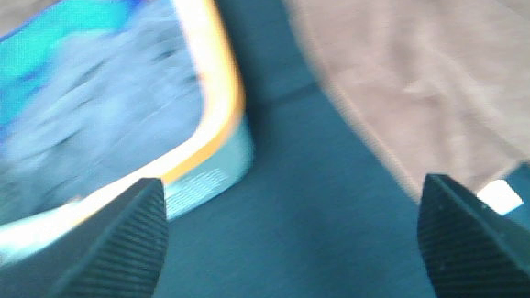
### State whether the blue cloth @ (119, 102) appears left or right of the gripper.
left

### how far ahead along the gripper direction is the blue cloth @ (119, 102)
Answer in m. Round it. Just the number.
0.30

